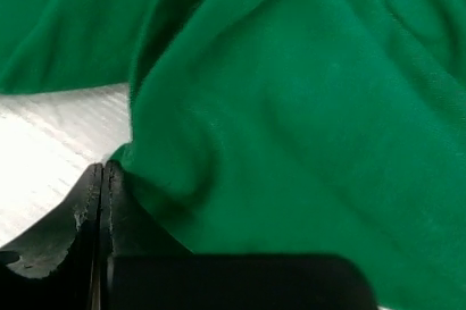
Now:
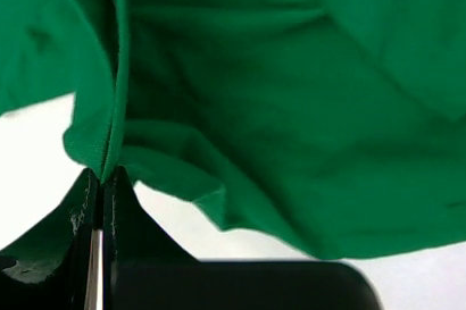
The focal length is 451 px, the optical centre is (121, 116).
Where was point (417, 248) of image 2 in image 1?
out of view
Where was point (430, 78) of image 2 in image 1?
out of view
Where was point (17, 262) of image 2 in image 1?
on the gripper
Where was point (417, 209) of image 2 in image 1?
out of view
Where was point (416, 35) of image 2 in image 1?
out of view
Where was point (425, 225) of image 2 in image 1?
out of view
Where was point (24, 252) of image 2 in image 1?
on the gripper
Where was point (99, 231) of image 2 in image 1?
on the gripper
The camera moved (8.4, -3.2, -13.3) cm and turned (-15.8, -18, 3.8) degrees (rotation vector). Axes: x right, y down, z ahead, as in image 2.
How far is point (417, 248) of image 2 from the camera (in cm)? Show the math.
In image 1: out of view, so can't triangulate
Depth: about 19.4 cm
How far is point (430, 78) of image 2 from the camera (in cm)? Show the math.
In image 1: out of view, so can't triangulate
Depth: about 17.3 cm
